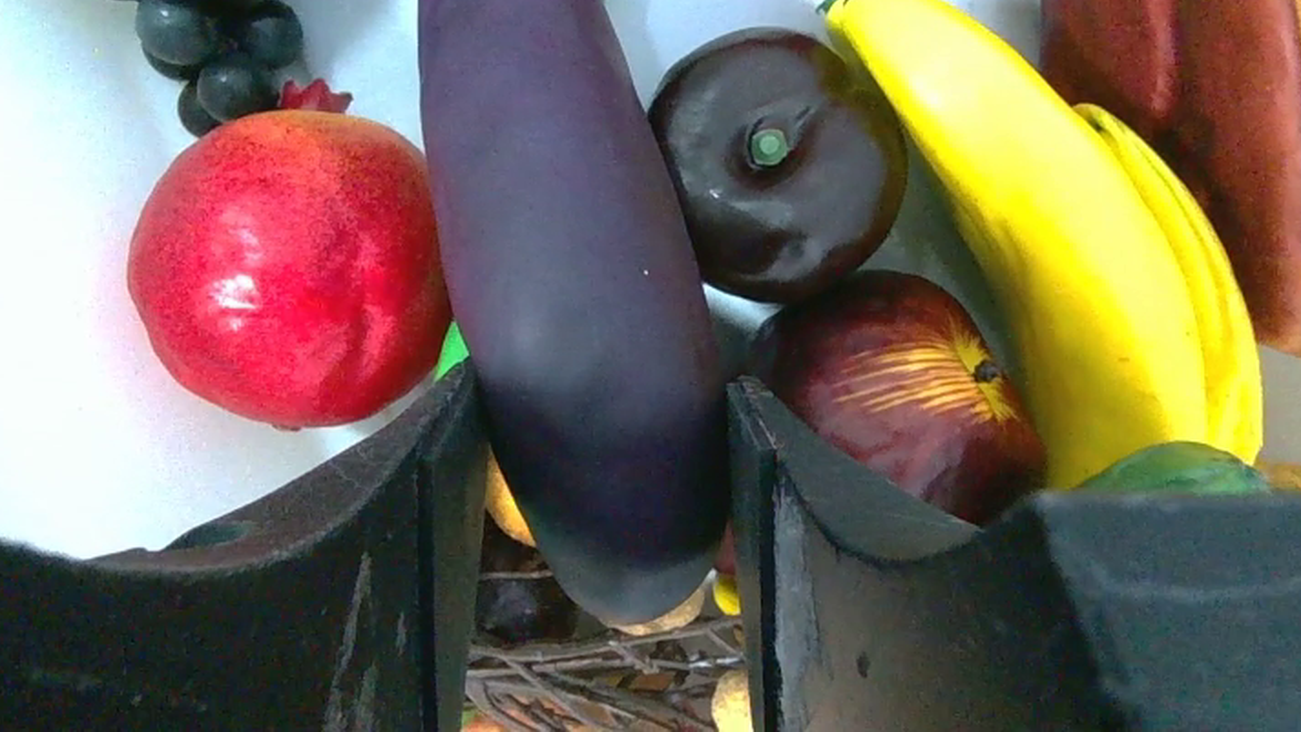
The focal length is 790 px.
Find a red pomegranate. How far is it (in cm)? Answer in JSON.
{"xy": [287, 267], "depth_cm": 15.8}
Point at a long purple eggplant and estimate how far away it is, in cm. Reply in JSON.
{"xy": [561, 185], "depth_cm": 12.9}
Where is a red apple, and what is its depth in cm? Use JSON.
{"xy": [898, 386], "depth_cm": 16.5}
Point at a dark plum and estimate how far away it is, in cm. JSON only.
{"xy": [780, 157], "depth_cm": 16.3}
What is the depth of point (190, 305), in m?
0.16
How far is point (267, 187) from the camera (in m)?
0.16
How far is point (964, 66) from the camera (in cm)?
15.4
